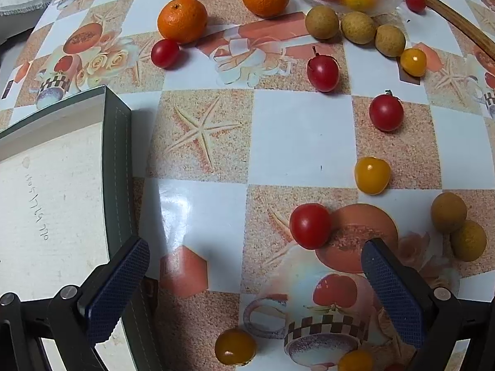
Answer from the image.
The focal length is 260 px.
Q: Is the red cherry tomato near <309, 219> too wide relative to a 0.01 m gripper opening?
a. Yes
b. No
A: a.
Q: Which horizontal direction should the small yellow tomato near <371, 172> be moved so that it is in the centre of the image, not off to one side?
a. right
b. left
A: b.
